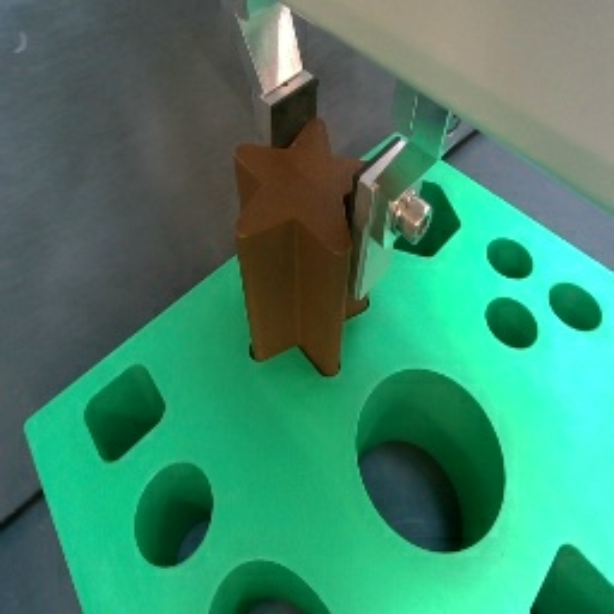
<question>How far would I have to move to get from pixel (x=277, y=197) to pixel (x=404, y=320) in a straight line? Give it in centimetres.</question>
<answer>7.5</answer>
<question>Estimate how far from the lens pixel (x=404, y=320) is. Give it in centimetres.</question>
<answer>16.4</answer>
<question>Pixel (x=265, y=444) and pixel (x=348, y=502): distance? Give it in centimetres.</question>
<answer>3.2</answer>
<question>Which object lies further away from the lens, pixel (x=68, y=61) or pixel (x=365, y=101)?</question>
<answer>pixel (x=365, y=101)</answer>
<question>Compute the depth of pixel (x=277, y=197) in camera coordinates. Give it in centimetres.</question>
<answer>12.0</answer>
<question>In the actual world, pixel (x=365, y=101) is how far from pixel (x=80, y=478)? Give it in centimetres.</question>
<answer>24.6</answer>
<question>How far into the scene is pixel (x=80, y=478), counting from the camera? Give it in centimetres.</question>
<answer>13.2</answer>
